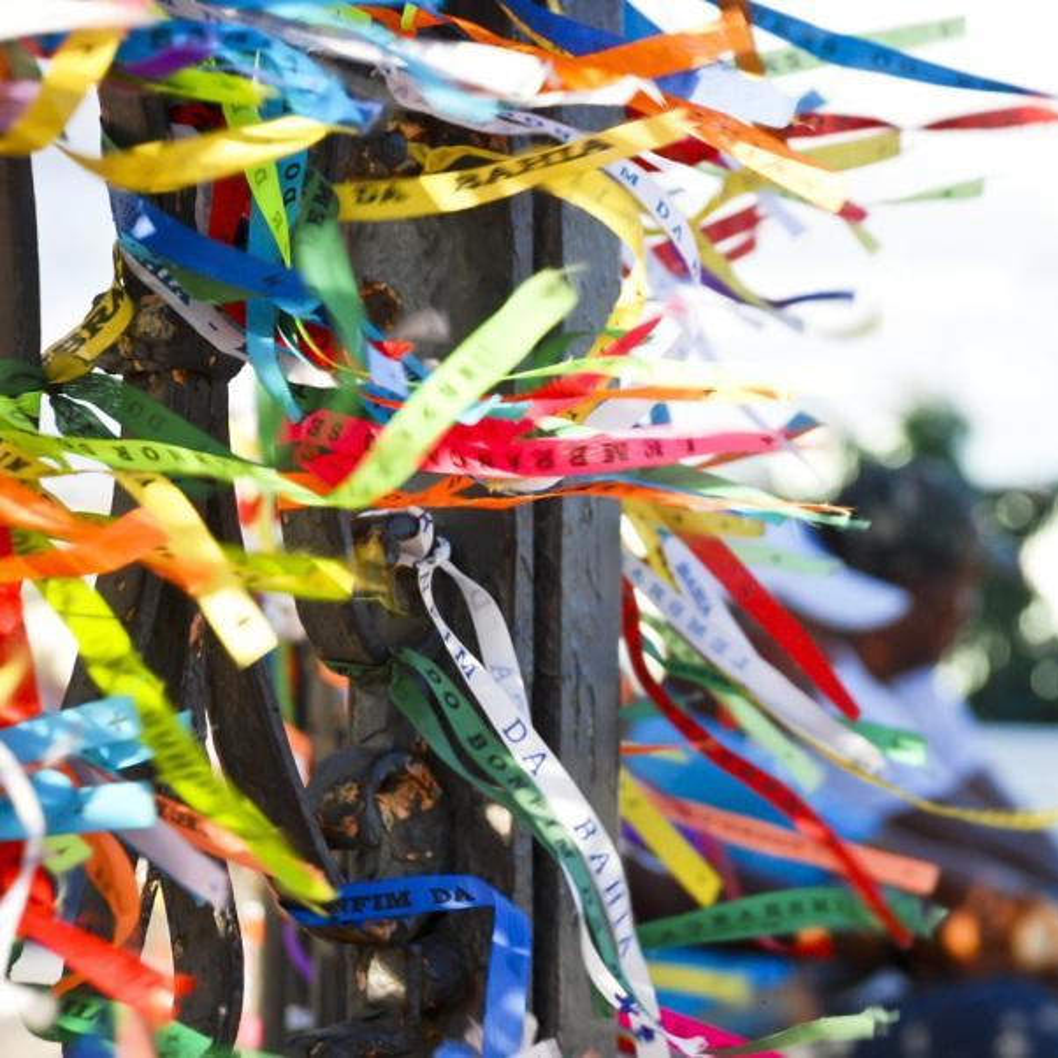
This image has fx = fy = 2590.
Prompt: Tell which is farther away: the green ribbon @ column 786, row 918 or the blue ribbon @ column 208, row 255.
Response: the green ribbon

Prompt: Tell which is farther away: the white ribbon @ column 549, row 781 or the red ribbon @ column 754, row 777.
Response: the red ribbon

Prompt: I want to know how far the red ribbon @ column 754, row 777 is from the white ribbon @ column 549, row 781.
Response: 13.3 cm

